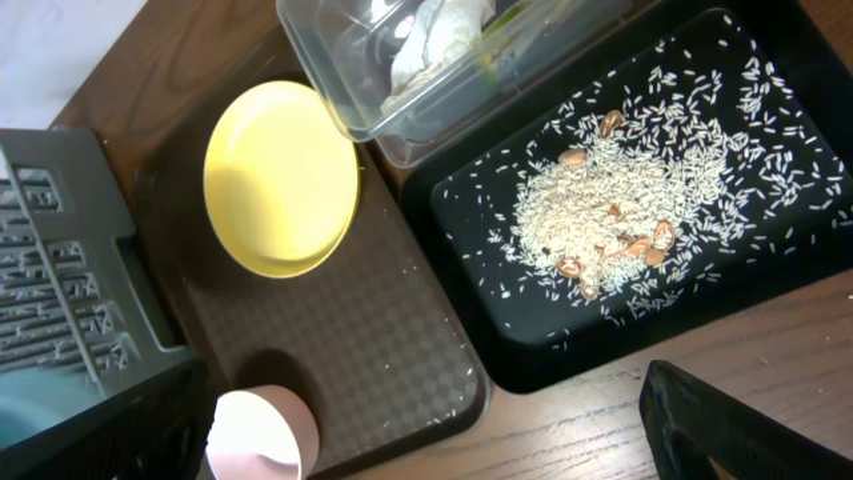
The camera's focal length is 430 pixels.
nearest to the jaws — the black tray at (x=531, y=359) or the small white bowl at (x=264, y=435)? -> black tray
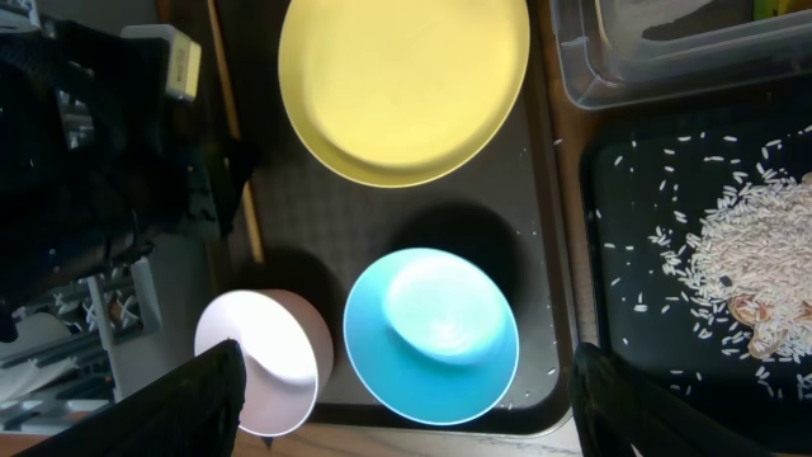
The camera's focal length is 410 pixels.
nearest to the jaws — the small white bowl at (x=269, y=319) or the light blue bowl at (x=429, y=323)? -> light blue bowl
